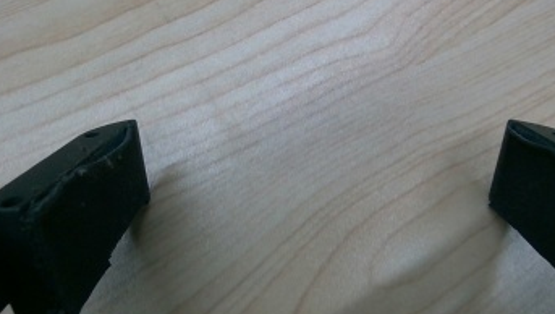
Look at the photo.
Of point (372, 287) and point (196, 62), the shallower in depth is point (372, 287).
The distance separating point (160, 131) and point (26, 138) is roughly 3.9 centimeters.
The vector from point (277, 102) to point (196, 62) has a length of 3.0 centimeters.
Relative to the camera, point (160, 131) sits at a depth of 10.4 centimeters.
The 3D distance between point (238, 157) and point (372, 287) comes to 4.9 centimeters.
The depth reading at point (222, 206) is 9.6 centimeters.
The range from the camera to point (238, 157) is 10.0 centimeters.
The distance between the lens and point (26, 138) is 10.5 centimeters.
